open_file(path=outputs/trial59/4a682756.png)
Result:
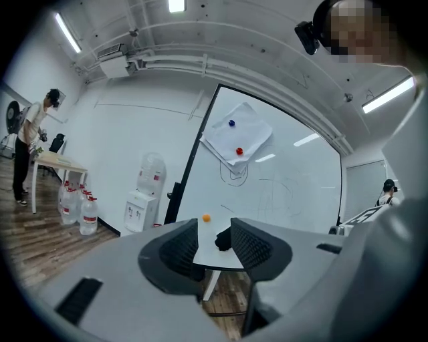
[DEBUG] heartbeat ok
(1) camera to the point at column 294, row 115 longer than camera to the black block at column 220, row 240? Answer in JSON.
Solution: {"result": true}
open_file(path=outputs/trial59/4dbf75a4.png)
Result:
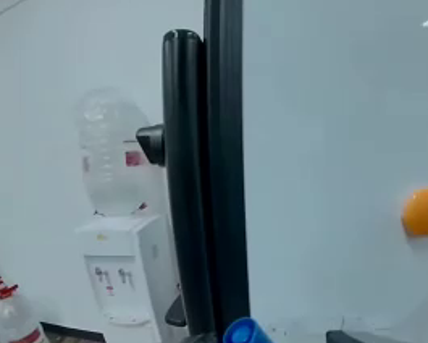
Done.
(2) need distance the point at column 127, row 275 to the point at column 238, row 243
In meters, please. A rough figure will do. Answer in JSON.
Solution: {"result_m": 0.9}
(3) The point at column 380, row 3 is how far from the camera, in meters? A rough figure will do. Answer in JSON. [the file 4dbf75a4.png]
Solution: {"result_m": 0.1}
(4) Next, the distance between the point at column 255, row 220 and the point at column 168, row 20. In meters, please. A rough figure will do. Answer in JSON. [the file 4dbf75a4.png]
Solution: {"result_m": 1.2}
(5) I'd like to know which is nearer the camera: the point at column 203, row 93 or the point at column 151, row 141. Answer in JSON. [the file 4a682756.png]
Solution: {"result": "point at column 151, row 141"}
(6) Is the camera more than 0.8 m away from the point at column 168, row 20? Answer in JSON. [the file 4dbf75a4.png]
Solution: {"result": true}
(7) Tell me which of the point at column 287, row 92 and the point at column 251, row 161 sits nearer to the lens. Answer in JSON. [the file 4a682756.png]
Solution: {"result": "point at column 251, row 161"}
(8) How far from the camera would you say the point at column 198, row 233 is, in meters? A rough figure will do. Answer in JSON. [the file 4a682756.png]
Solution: {"result_m": 0.3}
